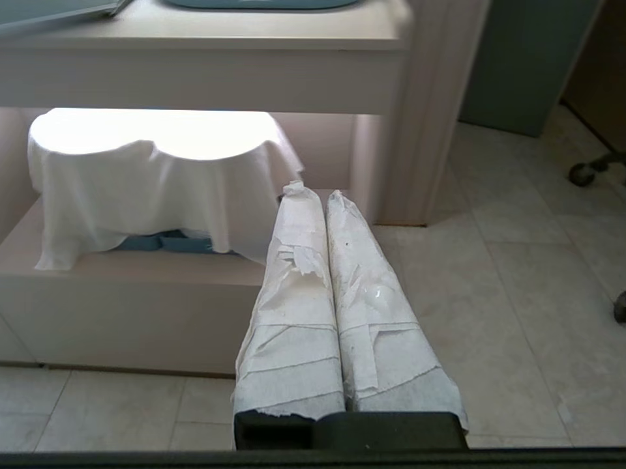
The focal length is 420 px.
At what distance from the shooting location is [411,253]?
154.3 cm

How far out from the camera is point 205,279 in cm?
88.7

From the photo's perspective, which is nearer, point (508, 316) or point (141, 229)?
point (141, 229)

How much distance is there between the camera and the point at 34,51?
54.6 centimetres

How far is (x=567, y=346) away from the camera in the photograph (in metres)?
1.302

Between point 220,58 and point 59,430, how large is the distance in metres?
1.013

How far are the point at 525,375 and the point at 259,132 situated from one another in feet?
3.280

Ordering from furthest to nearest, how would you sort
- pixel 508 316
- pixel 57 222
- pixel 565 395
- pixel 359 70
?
1. pixel 508 316
2. pixel 565 395
3. pixel 57 222
4. pixel 359 70

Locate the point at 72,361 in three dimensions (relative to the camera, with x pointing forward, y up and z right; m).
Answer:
(1.099, -0.342, -0.649)

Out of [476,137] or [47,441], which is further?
[476,137]

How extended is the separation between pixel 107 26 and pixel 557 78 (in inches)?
80.40

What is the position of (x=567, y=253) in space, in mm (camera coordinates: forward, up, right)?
(1578, -67, 915)

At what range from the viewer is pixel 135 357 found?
107.9cm

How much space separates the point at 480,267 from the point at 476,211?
302mm

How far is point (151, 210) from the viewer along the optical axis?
2.786 ft

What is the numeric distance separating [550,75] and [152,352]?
6.673 feet

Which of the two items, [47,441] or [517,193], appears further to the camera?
[517,193]

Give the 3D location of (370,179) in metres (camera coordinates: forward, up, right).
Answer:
(0.718, 0.092, 0.094)

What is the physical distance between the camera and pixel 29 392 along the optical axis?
109.0cm

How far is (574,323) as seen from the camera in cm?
136.3

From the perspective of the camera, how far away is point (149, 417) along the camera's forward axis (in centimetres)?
106.4

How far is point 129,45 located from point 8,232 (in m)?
0.677

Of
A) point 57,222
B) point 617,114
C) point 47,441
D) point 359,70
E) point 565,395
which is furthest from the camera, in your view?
point 617,114
